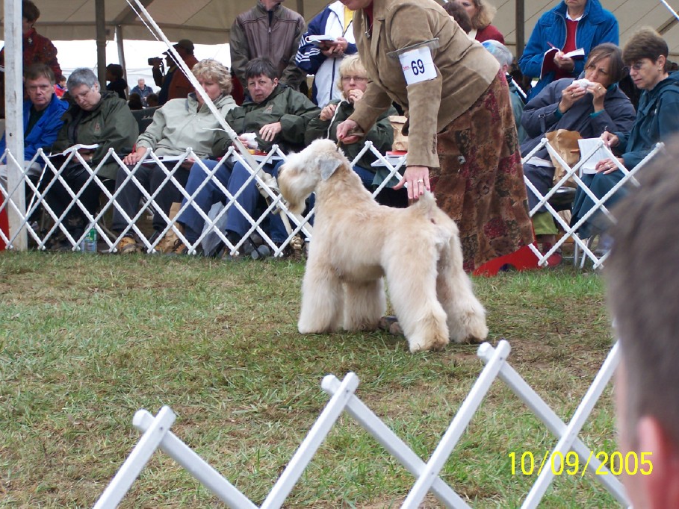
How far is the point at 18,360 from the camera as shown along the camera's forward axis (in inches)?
134

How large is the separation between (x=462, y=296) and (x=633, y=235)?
10.2ft

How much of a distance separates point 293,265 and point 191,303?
122 centimetres

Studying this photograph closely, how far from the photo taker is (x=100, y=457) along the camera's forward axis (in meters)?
2.42

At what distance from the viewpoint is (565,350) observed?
3418 mm

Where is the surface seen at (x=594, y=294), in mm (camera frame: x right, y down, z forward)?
(1376, 216, 4498)

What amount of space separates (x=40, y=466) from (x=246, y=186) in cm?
400

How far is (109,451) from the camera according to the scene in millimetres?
2465

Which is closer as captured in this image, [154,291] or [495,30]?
[154,291]

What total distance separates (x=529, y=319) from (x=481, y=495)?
2000mm

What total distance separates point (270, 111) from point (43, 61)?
10.5ft

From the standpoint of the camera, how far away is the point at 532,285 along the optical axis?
15.6 ft

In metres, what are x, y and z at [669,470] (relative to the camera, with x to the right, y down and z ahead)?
(0.18, 0.12, 0.45)

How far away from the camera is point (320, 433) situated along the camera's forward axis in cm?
152

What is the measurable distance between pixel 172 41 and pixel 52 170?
15.0ft

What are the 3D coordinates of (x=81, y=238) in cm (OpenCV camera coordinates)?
(-214, -13, 698)

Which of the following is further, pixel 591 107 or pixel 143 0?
pixel 143 0

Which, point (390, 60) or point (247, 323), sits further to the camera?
point (247, 323)

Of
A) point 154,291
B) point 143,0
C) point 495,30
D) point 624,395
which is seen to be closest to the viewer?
point 624,395

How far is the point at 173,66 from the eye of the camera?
9177mm

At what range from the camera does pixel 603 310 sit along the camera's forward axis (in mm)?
4112

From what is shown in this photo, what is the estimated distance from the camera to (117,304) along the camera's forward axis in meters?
4.52

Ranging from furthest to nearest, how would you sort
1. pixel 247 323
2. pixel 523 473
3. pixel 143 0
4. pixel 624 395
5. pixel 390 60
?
pixel 143 0 → pixel 247 323 → pixel 390 60 → pixel 523 473 → pixel 624 395
